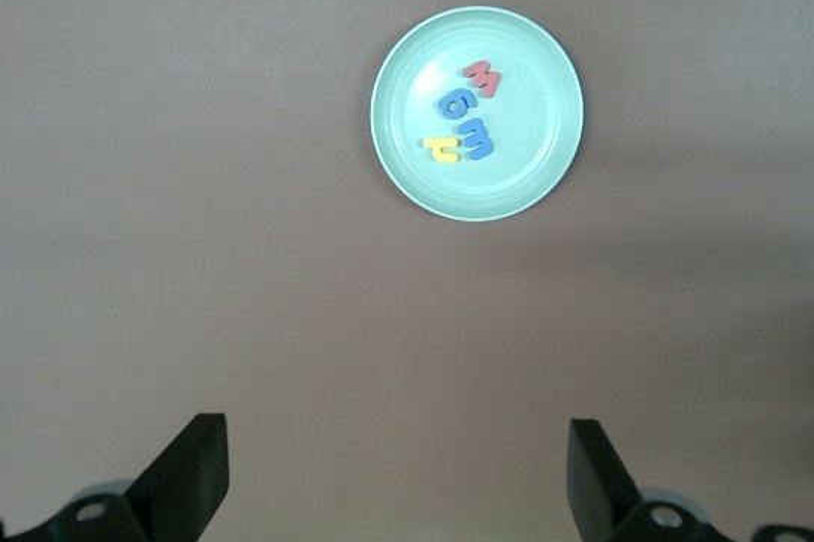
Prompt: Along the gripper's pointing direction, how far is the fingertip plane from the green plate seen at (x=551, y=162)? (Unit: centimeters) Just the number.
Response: 40.6

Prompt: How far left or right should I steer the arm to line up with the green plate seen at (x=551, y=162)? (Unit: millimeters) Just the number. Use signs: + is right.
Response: +121

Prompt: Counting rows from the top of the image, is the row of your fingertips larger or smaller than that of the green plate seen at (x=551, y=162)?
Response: larger

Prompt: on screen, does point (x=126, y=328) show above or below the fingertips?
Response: above

